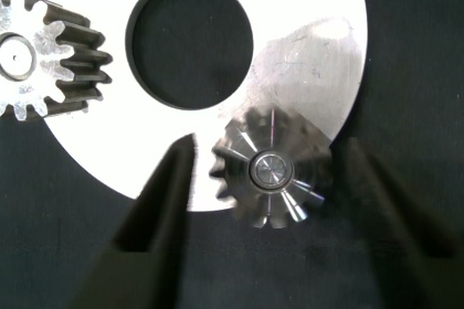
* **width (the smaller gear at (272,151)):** 4 cm.
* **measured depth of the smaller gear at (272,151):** 11 cm.
